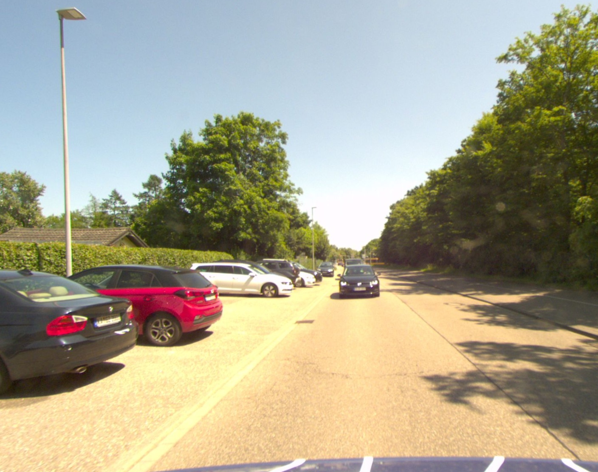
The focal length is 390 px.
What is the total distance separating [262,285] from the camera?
1700 cm

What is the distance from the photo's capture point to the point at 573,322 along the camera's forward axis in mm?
8083

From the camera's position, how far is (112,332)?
5.70m

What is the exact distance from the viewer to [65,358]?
4.87m

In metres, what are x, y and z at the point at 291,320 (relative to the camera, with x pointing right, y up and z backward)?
(-0.13, -2.52, -11.60)

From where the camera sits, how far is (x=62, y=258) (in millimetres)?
13213

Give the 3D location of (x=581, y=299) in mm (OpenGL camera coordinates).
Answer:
(9515, -2076, -11373)

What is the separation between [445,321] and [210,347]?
5435 mm

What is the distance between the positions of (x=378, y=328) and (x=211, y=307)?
12.0ft

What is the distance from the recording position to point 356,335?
28.3ft

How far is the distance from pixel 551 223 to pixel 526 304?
1201 cm

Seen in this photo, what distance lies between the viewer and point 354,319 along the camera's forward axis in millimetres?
11109

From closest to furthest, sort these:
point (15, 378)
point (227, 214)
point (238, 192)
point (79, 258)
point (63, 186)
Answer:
point (15, 378)
point (63, 186)
point (79, 258)
point (227, 214)
point (238, 192)

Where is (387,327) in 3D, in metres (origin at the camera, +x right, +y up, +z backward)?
(2.13, -2.14, -8.72)

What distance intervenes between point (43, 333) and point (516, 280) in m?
21.3

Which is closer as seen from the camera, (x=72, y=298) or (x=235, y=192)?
(x=72, y=298)

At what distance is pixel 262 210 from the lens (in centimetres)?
3224

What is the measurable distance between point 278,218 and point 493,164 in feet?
57.2

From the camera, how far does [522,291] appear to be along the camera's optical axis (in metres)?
14.8

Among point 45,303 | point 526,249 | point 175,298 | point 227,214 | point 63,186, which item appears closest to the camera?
point 45,303

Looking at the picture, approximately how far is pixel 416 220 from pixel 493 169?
31.1 metres

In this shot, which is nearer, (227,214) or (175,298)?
(175,298)

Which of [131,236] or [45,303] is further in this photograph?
[131,236]
